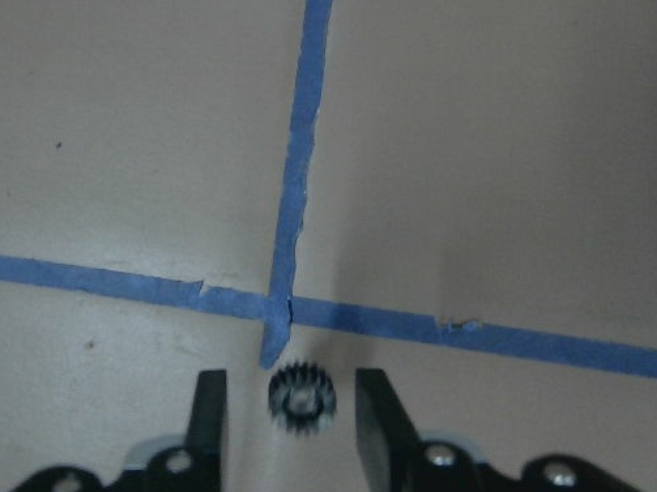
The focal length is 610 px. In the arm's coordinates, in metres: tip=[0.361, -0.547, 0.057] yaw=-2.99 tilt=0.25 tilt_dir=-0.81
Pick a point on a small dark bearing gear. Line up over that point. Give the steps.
Small dark bearing gear: pixel (302, 396)
Going straight down, the gripper lands at: (303, 365)
Error right in the picture ≈ -0.001 m
Error up in the picture ≈ -0.010 m
Picture right, in the arm's axes = (cos(yaw), sin(yaw)) = (cos(-2.99), sin(-2.99)) = (-0.989, -0.151)
Picture up, in the arm's axes = (-sin(yaw), cos(yaw)) = (0.151, -0.989)
Move = error right * picture right + error up * picture up = -0.001 * (-0.989, -0.151) + (-0.010) * (0.151, -0.989) = (-0.001, 0.010) m
Goal = tip + move = (0.361, -0.547) + (-0.001, 0.010) = (0.360, -0.537) m
Length of the move = sqrt((-0.001)^2 + 0.010^2) = 0.010 m
Lined up before the move (within 0.02 m)? 0.010 < 0.02, so yes
